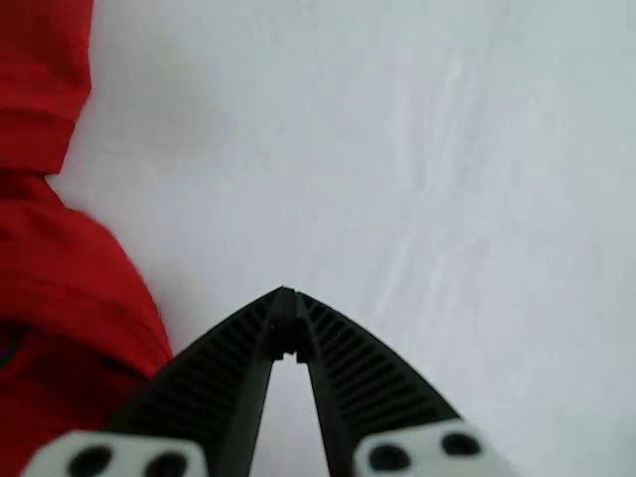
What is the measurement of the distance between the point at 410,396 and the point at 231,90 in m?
0.13

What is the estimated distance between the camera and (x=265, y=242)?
0.19m

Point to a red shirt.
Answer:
[49,299]

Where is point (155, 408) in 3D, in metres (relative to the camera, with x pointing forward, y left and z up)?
(0.086, 0.031, -0.032)

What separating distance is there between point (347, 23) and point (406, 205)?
7.1 cm

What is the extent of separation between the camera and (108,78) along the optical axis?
170mm

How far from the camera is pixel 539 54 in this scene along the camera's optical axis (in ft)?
0.53

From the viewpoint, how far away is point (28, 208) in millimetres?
168

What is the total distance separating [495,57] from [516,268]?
83 millimetres

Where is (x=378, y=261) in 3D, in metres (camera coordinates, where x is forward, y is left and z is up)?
(0.187, -0.025, -0.009)

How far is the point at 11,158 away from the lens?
0.560ft

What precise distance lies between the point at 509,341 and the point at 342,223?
90mm

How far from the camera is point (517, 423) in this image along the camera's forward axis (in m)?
0.21

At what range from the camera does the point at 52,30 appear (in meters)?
0.16

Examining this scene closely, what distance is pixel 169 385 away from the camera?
9.2cm
